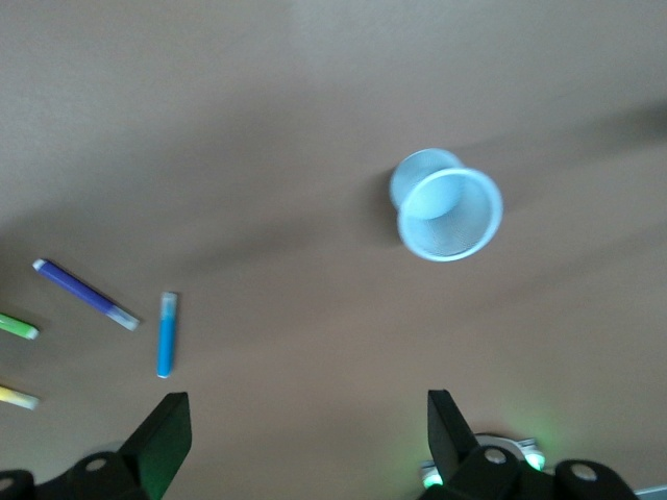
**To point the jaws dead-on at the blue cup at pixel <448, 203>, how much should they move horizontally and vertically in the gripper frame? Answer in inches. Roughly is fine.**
right by 5 inches / up by 3 inches

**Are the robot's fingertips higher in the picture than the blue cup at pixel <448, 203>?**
no

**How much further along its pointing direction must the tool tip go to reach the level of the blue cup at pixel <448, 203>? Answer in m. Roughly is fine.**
0.29 metres

